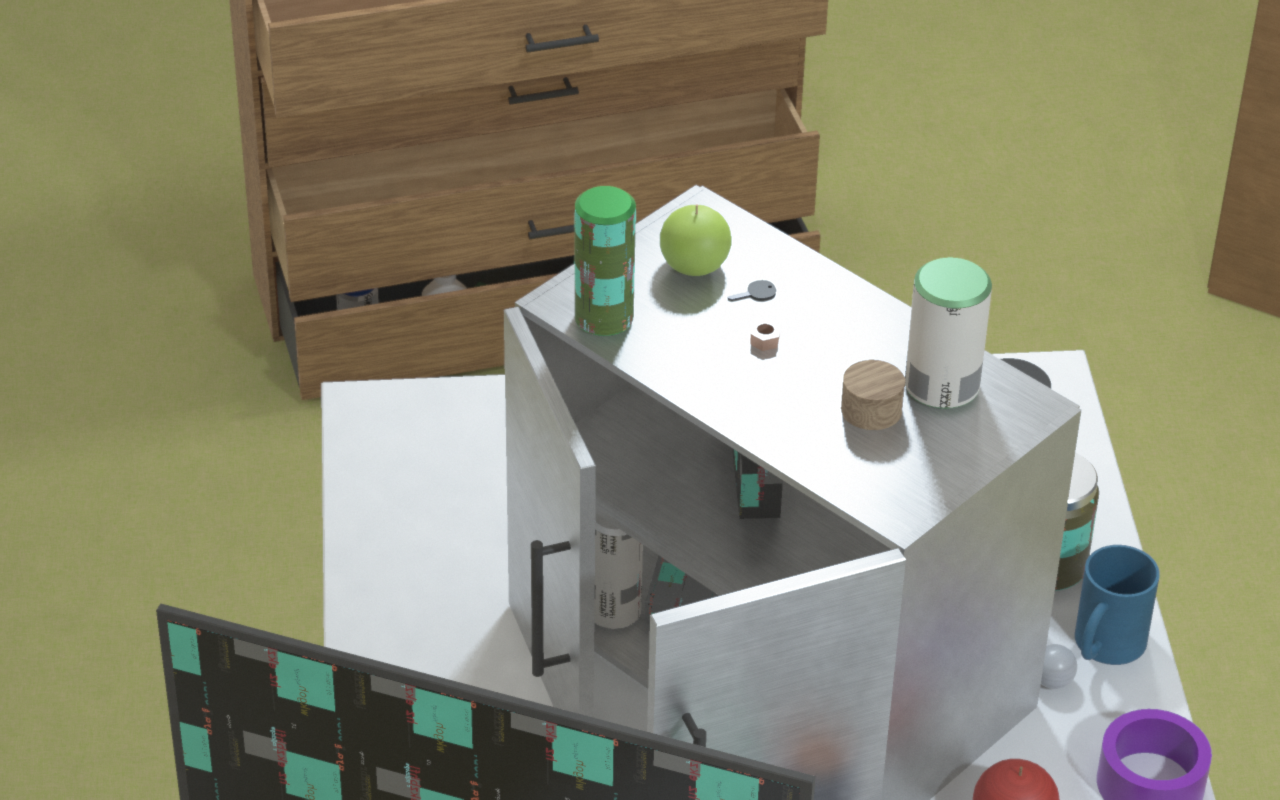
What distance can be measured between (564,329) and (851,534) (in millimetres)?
330

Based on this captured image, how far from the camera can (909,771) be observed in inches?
109.25

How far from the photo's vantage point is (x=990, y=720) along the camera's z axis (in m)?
2.860

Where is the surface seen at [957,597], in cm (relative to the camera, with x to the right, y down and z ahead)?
(27.5, 17.1, 267.2)

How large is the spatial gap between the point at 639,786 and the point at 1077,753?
0.701 meters

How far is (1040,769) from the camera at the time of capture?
2.783 meters

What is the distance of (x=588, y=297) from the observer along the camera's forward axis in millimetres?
2713

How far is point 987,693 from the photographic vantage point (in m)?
2.824

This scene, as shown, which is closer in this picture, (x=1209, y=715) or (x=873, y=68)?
(x=1209, y=715)

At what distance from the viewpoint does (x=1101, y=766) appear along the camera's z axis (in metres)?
2.837

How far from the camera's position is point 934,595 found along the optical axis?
2.634m

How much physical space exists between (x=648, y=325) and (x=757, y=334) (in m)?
0.101

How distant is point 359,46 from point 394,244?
0.344m

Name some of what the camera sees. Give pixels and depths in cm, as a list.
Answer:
- mug (1116, 604): 292.0 cm
- can (604, 260): 268.0 cm

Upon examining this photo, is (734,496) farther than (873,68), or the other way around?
(873,68)

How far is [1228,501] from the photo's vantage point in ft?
14.216

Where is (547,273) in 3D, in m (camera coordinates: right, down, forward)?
(-0.139, -0.191, 4.640)
